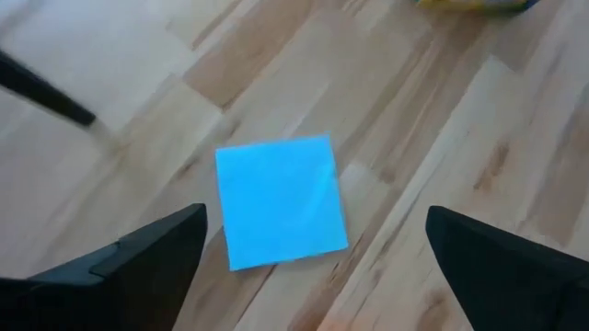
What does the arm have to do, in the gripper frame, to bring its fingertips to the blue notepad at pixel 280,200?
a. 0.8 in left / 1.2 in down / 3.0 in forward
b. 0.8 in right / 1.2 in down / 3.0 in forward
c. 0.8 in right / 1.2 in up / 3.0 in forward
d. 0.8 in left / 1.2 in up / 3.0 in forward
a

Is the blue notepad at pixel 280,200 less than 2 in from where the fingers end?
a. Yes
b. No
b

